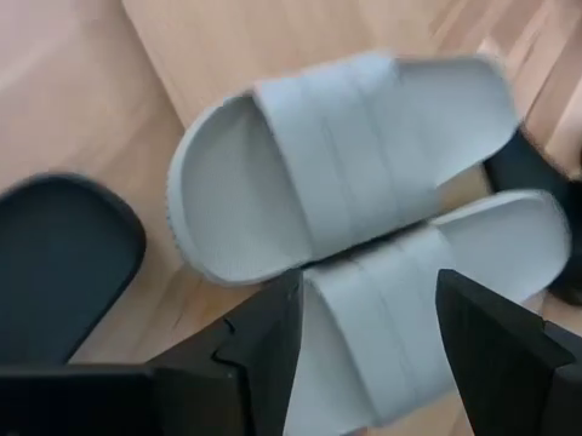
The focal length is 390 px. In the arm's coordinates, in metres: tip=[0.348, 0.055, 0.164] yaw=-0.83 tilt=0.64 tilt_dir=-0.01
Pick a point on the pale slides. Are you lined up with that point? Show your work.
Pale slides: at (352, 182)
Going straight down, the gripper lands at: (239, 272)
Error right in the picture ≈ 0.030 m
Error up in the picture ≈ 0.046 m
Picture right, in the arm's axes = (cos(yaw), sin(yaw)) = (cos(-0.83), sin(-0.83)) = (0.675, -0.738)
Picture up, in the arm's axes = (-sin(yaw), cos(yaw)) = (0.738, 0.675)
Move = error right × picture right + error up × picture up = 0.030 × (0.675, -0.738) + 0.046 × (0.738, 0.675) = (0.054, 0.009) m
Target = tip + move = (0.348, 0.055) + (0.054, 0.009) = (0.402, 0.064) m
Distance to move = √(0.054² + 0.009²) = 0.055 m
Lined up (within 0.02 m)? 0.055 ≥ 0.02, so no
